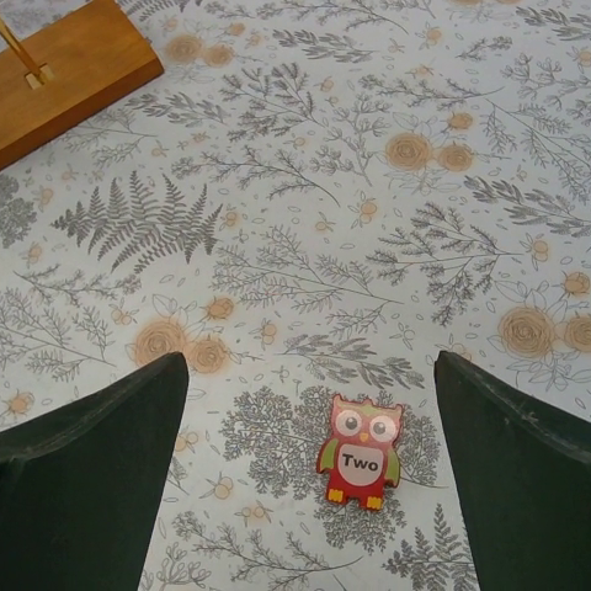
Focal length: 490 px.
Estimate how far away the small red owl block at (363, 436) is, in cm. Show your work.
Real span ~ 6.3 cm
Edge pixels: (353, 497), (370, 400)
Apparent span = sqrt((370 - 353)**2 + (497 - 400)**2) = 98 px
Depth = focal length * real span / apparent span = 490 * 6.3 / 98 = 31.5 cm
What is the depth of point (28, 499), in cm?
6.8
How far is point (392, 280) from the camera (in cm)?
37.9
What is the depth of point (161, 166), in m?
0.44
